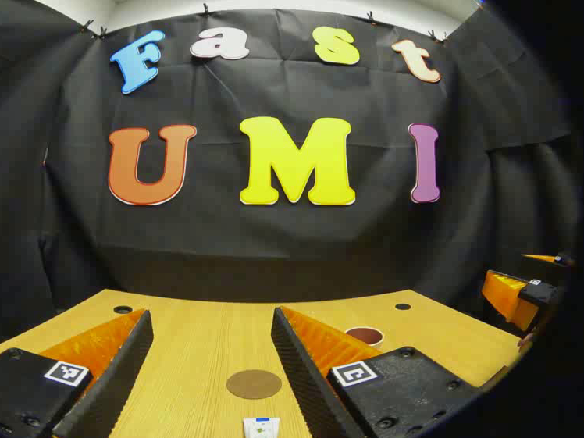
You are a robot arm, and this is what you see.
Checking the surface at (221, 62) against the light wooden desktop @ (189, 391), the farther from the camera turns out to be the surface at (221, 62).
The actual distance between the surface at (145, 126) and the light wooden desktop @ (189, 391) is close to 77.9 centimetres.
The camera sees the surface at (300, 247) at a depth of 70.9 centimetres.
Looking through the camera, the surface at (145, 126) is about 61.4 centimetres away.
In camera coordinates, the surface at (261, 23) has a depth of 69.3 centimetres.
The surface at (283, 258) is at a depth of 70.1 centimetres.
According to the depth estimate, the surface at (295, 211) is 70.6 centimetres from the camera.
